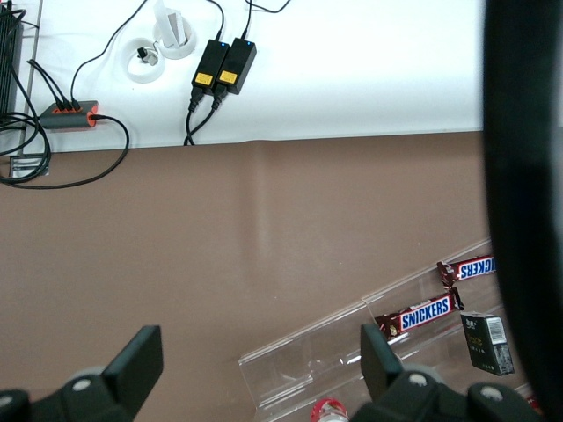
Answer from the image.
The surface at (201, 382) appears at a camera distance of 0.541 m.
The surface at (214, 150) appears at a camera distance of 0.656 m.
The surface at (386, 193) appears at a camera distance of 0.623 m.
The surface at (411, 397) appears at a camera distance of 0.089 m.
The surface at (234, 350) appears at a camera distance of 0.552 m.
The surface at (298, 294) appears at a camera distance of 0.570 m.
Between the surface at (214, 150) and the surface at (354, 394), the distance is 0.472 m.
